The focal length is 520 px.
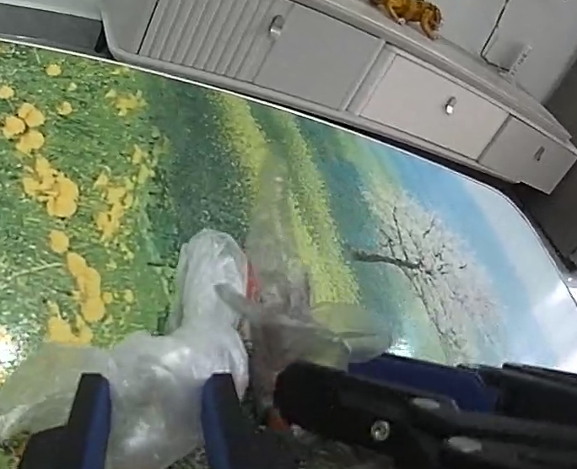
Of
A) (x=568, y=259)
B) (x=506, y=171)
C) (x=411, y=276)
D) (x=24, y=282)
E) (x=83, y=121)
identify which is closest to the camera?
(x=24, y=282)

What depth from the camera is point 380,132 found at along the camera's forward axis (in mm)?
1463

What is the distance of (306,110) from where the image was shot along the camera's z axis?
51.18 inches

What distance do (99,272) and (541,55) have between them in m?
2.169

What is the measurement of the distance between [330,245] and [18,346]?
156 mm

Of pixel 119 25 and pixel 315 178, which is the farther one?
pixel 119 25

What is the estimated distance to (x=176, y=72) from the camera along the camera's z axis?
1096 mm

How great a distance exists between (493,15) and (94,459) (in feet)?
6.335

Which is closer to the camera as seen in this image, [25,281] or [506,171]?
[25,281]

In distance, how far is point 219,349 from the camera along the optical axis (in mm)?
133

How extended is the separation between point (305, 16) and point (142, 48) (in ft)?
1.225

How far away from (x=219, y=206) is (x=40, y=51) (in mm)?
142

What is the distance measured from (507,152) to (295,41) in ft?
3.154

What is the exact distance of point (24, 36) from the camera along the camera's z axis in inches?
45.32

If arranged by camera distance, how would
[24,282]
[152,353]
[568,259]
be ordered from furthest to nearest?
[568,259], [24,282], [152,353]

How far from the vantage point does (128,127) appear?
0.790 feet

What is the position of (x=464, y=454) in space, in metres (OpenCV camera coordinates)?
(0.036, 0.041, 0.091)

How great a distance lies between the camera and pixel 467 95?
1464mm

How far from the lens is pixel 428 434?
114 mm

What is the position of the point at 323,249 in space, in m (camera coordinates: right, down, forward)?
(0.017, 0.007, 0.246)

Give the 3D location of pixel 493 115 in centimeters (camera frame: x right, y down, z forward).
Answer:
(68.4, -37.6, 156.7)

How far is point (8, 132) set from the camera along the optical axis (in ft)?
0.644

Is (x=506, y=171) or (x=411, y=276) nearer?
(x=411, y=276)
